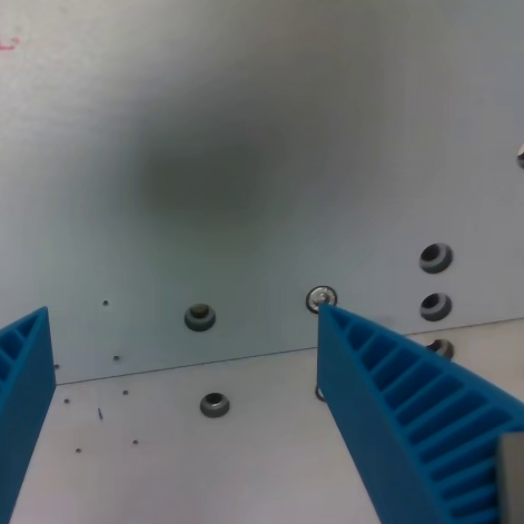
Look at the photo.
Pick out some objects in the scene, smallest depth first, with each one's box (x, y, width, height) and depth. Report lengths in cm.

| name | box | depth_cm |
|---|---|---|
| metal screw | [306, 286, 31, 28] | 39.0 |
| metal screw | [189, 304, 20, 15] | 39.2 |

